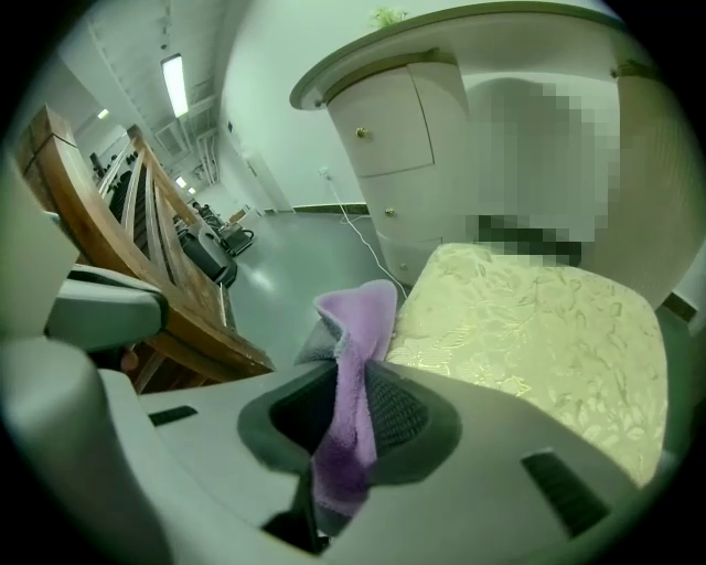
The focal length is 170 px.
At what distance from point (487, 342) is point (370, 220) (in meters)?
1.263

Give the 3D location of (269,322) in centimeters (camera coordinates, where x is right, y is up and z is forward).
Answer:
(-48.9, -25.0, 91.6)

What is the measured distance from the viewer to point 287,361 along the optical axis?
692mm

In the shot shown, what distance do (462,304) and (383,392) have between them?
4.38 inches

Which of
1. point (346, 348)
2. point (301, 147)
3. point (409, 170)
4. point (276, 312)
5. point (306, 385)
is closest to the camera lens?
point (306, 385)

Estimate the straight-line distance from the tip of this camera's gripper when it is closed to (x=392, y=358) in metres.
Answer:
0.052

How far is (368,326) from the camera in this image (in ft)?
0.389

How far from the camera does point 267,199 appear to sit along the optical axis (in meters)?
2.918

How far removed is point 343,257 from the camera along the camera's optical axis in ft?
3.497

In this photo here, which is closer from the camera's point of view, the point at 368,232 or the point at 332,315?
the point at 332,315

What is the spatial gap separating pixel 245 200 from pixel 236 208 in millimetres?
849

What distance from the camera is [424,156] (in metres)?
0.308

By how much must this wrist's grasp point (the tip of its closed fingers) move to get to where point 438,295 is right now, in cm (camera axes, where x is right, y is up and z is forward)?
(9.4, 3.8, 5.1)

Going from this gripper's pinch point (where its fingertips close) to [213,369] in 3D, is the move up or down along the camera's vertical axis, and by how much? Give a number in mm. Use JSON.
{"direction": "down", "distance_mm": 255}

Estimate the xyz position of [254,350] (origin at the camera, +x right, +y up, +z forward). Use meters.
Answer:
(-0.427, -0.304, 0.637)

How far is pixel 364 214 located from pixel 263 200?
2.956 meters

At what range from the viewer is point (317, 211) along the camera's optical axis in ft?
6.293

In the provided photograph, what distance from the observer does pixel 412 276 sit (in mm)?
618

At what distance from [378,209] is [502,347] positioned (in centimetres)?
47.5

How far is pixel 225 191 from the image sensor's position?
4.233 meters

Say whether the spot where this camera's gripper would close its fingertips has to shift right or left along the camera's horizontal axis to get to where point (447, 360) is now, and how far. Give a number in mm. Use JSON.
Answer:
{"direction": "right", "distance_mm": 82}

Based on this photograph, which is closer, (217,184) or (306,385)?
(306,385)

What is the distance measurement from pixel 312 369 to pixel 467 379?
109mm

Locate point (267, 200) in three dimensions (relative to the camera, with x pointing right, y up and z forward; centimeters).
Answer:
(-171.0, 162.4, 297.1)

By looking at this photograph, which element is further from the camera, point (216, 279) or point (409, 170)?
point (216, 279)

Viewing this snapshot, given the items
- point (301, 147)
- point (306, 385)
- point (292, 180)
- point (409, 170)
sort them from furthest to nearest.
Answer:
point (292, 180), point (301, 147), point (409, 170), point (306, 385)

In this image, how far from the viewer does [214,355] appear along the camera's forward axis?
43.9cm
